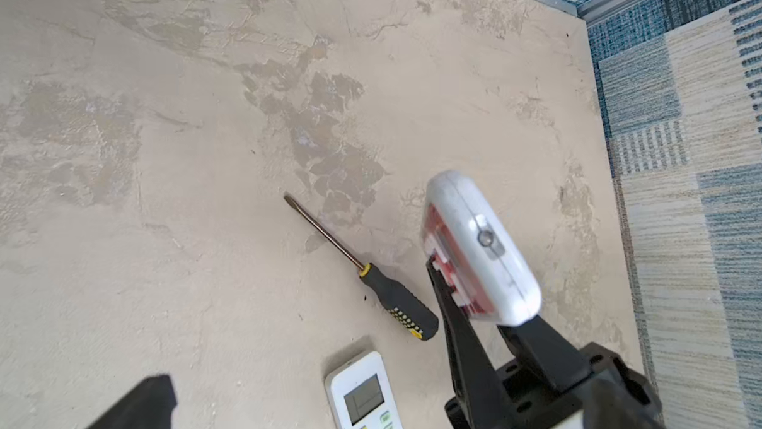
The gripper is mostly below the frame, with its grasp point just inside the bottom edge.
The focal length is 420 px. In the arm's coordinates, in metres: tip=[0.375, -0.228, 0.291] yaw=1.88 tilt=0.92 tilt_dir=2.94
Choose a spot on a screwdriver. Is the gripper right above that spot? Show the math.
Screwdriver: at (398, 301)
Where the gripper would land: (172, 332)
Error right in the image ≈ 0.188 m
Error up in the image ≈ 0.019 m
Image right, in the arm's axes = (cos(yaw), sin(yaw)) = (cos(1.88), sin(1.88)) = (-0.304, 0.953)
Image up, in the arm's axes = (-sin(yaw), cos(yaw)) = (-0.953, -0.304)
Move = error right * image right + error up * image up = 0.188 * (-0.304, 0.953) + 0.019 * (-0.953, -0.304) = (-0.075, 0.173) m
Target = tip + move = (0.375, -0.228) + (-0.075, 0.173) = (0.300, -0.055) m
Length of the move = sqrt((-0.075)^2 + 0.173^2) = 0.189 m
Lined up (within 0.02 m)? 0.189 >= 0.02, so no
